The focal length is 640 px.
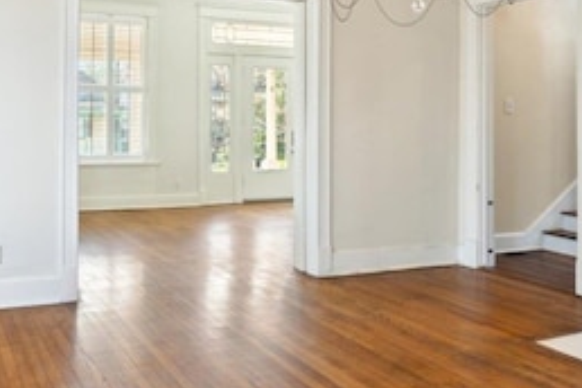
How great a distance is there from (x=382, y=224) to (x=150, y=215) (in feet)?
11.9

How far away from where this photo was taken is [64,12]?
155 inches

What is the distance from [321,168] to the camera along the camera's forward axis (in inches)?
197

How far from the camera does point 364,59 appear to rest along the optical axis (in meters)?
5.13

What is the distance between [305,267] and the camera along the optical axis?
17.1ft

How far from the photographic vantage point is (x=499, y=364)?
3.48 metres

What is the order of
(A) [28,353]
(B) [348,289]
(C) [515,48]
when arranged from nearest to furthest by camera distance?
(A) [28,353], (B) [348,289], (C) [515,48]

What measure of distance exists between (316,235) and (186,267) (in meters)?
1.14

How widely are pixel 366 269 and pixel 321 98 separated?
1.42 meters

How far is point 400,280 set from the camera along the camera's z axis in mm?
5132

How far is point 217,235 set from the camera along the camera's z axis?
6.81 meters

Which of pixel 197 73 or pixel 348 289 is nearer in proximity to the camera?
pixel 348 289

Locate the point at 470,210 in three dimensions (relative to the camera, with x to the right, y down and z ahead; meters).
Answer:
(1.45, 0.10, 5.64)

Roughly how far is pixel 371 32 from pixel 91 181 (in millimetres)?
4582

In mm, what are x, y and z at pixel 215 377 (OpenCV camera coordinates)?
(-381, 853, 3143)

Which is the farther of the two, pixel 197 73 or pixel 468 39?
pixel 197 73

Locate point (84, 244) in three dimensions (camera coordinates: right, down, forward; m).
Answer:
(-2.04, 0.48, 6.15)

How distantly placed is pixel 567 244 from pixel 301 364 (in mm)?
3793

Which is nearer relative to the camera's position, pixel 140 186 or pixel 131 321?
pixel 131 321

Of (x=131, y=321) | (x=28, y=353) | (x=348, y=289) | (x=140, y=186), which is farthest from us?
(x=140, y=186)

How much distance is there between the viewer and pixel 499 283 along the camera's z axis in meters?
5.15

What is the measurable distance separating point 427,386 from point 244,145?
639cm

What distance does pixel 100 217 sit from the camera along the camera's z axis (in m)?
7.76
